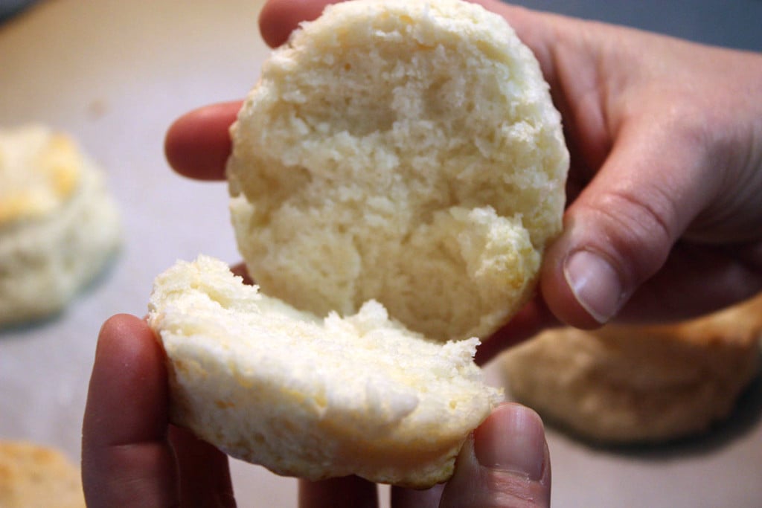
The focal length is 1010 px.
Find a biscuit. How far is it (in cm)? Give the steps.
Pixel: (313, 381)
Endpoints: (149, 323), (475, 426)
Size in pixels = √((475 - 149)² + (426 - 323)²) = 342 px
True size ≈ 5.8 cm
Distance from the camera = focal length · true size / size in pixels = 1010 · 5.8 / 342 = 17.1 cm
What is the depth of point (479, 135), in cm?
19.7
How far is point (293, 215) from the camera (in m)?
0.21
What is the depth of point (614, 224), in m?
0.21
